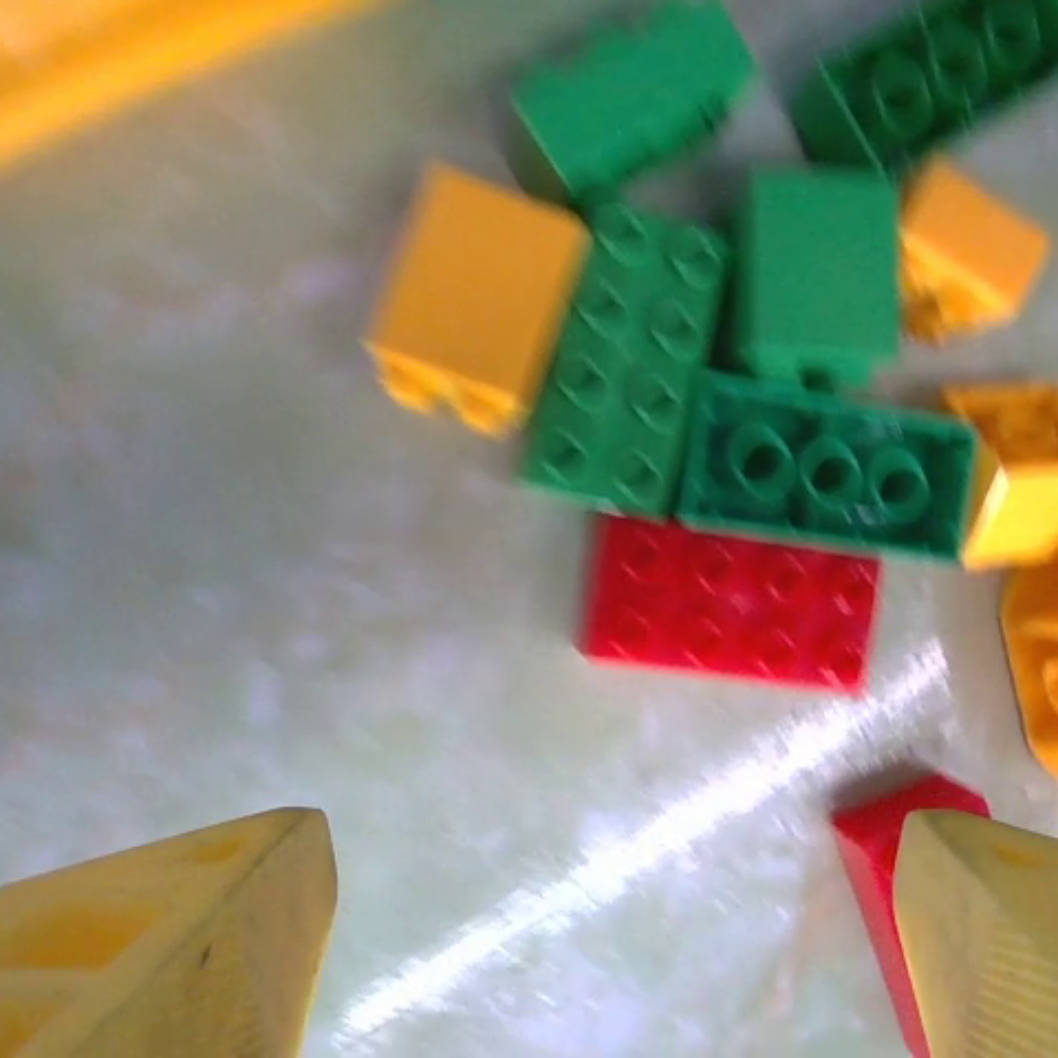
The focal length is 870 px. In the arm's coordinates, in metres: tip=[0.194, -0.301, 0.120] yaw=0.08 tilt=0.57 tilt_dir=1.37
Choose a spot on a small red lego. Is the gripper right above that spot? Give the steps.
Small red lego: at (679, 596)
Spot straight below the gripper: (535, 674)
Offset right in the picture ≈ 0.029 m
Offset up in the picture ≈ 0.019 m
Picture right, in the arm's axes = (cos(yaw), sin(yaw)) = (cos(0.08), sin(0.08)) = (0.997, 0.080)
Picture up, in the arm's axes = (-sin(yaw), cos(yaw)) = (-0.080, 0.997)
Move = offset right · picture right + offset up · picture up = 0.029 · (0.997, 0.080) + 0.019 · (-0.080, 0.997) = (0.027, 0.021) m
Target = tip + move = (0.194, -0.301) + (0.027, 0.021) = (0.221, -0.280) m
Distance to move = √(0.027² + 0.021²) = 0.034 m
Lined up (within 0.02 m)? 0.034 ≥ 0.02, so no
